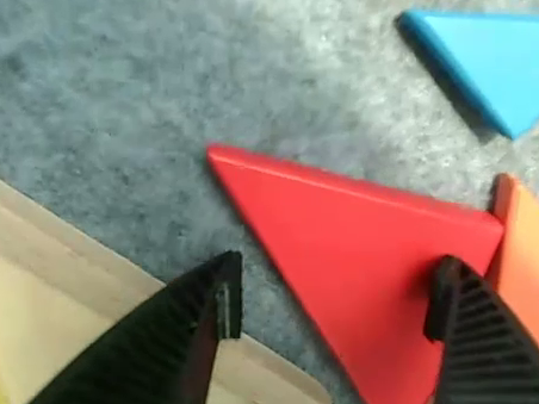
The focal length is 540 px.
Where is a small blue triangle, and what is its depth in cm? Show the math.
Position in the image: (516, 66)
Edge pixels: (517, 136), (523, 16)
Size in the image = √((523 − 517)² + (136 − 16)²) = 120 px
Physical size ≈ 2.4 cm
Depth = focal length × physical size / size in the image = 540 × 2.4 / 120 = 10.8 cm
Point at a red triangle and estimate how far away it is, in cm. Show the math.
Position in the image: (354, 244)
Edge pixels: (301, 302), (451, 203)
Size in the image = √((451 − 301)² + (302 − 203)²) = 180 px
Physical size ≈ 4.2 cm
Depth = focal length × physical size / size in the image = 540 × 4.2 / 180 = 12.6 cm
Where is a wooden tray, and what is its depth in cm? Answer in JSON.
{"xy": [47, 288], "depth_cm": 13.1}
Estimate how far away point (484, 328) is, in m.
0.096
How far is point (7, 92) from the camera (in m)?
0.118
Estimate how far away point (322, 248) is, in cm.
12.2
